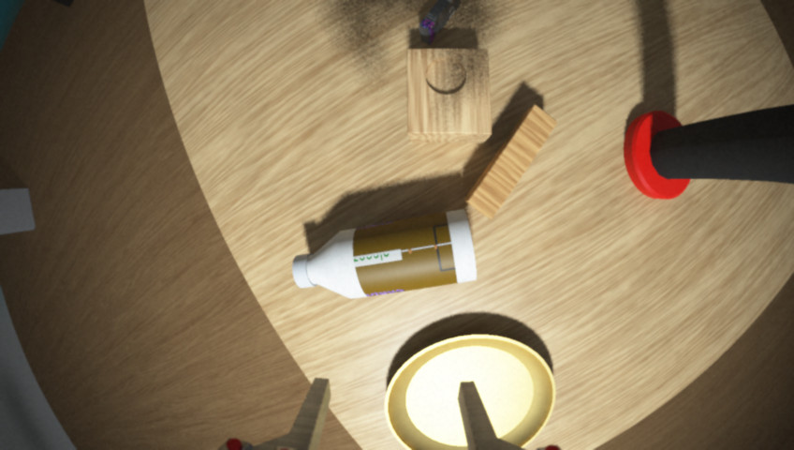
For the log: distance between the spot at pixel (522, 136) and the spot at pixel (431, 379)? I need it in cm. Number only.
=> 24.6
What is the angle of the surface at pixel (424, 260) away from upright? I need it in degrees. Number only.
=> 88
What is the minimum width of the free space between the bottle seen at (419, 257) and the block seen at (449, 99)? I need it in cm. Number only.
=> 5.9
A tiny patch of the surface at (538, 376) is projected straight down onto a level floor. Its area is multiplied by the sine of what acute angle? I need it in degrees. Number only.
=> 54
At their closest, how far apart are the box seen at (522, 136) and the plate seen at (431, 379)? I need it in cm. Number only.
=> 10.6
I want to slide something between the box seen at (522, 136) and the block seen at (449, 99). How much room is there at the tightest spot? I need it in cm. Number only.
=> 1.5
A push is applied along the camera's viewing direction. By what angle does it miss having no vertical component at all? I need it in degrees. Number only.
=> 81
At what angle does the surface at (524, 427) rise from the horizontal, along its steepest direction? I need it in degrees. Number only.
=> 35
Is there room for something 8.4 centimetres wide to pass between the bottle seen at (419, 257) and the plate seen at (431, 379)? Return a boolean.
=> False
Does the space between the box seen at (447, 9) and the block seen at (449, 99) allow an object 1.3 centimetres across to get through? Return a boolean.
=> True
